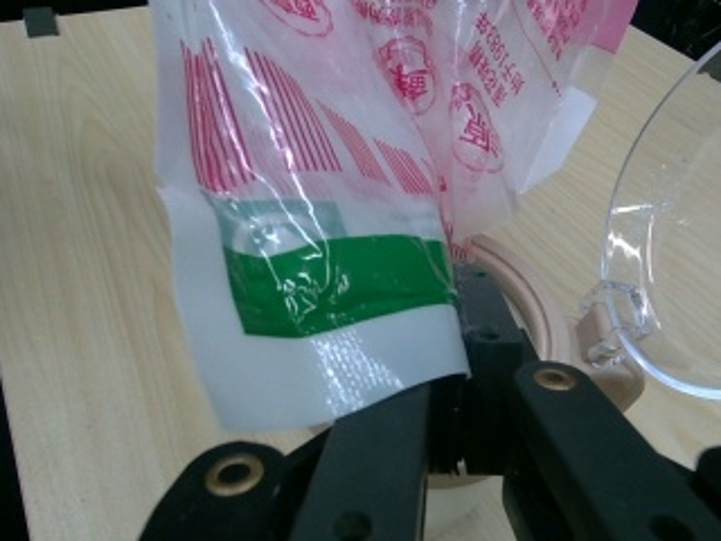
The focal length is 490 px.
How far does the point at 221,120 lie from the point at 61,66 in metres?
0.371

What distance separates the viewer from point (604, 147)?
13.80 inches

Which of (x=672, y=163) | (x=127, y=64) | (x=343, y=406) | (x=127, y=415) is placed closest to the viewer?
(x=343, y=406)

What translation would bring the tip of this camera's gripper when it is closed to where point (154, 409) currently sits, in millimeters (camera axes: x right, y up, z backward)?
(-104, -50, -100)

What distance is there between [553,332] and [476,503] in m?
0.094

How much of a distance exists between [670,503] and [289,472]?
0.043 meters

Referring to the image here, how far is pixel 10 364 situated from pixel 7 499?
11.0 centimetres

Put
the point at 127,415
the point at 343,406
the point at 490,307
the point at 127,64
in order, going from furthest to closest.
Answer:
the point at 127,64 → the point at 127,415 → the point at 490,307 → the point at 343,406

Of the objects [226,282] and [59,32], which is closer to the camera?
[226,282]

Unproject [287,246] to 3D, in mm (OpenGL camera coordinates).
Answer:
(-11, 4, -77)

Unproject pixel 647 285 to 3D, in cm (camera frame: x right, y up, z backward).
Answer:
(7.9, -0.4, -12.7)

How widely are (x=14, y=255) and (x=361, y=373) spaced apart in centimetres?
25.5

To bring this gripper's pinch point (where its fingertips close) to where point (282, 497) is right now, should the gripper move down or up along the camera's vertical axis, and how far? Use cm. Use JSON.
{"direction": "down", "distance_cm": 1.9}

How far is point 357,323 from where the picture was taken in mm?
76

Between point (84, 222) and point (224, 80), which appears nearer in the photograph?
point (224, 80)

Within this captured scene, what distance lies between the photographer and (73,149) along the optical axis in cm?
31.2

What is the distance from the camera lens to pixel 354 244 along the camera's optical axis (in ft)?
0.258

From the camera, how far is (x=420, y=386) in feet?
0.244

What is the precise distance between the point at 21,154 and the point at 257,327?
30.7 centimetres

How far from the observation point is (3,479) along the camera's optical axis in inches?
11.14

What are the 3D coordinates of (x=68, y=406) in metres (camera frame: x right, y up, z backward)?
(-0.120, -0.056, -0.210)

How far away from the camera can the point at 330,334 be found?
0.247ft

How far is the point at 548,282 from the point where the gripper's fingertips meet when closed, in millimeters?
176

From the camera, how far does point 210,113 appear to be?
0.078 m

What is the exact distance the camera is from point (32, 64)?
36.8 cm

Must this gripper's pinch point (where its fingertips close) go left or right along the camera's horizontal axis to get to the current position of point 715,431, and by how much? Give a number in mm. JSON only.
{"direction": "right", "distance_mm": 147}

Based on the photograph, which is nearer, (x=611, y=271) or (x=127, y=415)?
(x=611, y=271)
